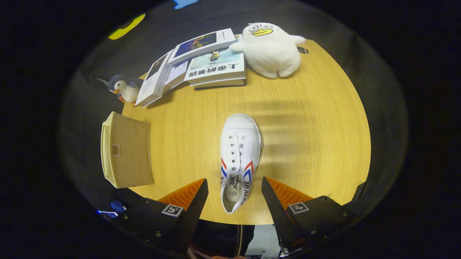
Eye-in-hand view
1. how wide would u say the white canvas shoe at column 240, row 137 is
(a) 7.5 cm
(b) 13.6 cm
a
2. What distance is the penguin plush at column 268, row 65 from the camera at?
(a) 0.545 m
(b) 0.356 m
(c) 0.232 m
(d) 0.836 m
c
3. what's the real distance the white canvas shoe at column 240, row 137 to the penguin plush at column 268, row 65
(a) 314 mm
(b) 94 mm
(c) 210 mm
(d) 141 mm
c
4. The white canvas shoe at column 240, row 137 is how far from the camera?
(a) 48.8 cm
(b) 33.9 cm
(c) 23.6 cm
c
